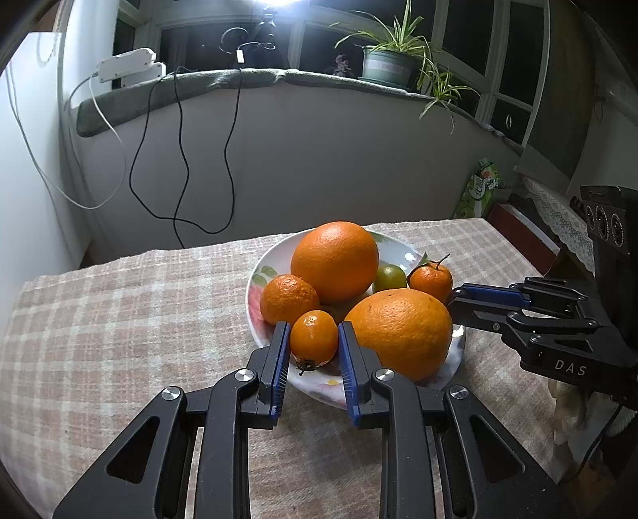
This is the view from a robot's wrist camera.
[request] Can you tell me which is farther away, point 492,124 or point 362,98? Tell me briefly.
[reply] When point 492,124 and point 362,98 are compared by camera distance, the farther is point 492,124.
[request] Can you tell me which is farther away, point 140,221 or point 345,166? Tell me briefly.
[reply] When point 140,221 and point 345,166 are compared by camera distance, the farther is point 345,166.
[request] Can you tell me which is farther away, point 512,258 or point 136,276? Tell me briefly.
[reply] When point 512,258 and point 136,276 are compared by camera distance, the farther is point 512,258.
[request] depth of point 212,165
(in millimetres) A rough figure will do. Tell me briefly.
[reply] Point 212,165 is at a depth of 434 mm.
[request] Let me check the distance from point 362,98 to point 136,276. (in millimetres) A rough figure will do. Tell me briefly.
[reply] The distance of point 362,98 from point 136,276 is about 538 mm.
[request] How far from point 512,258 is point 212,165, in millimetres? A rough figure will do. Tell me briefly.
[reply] The segment joining point 212,165 and point 512,258 has a length of 589 mm.
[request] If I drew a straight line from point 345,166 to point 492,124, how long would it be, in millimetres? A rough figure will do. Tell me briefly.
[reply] The estimated distance from point 492,124 to point 345,166 is 1891 mm.
